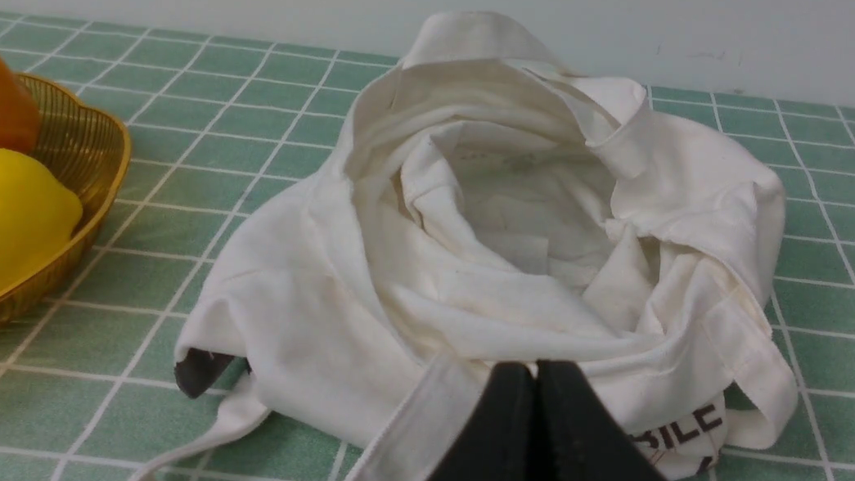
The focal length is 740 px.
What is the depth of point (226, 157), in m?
0.437
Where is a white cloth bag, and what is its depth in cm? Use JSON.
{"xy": [526, 222], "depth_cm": 37.5}
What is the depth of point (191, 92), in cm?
49.3
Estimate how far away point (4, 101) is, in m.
0.359
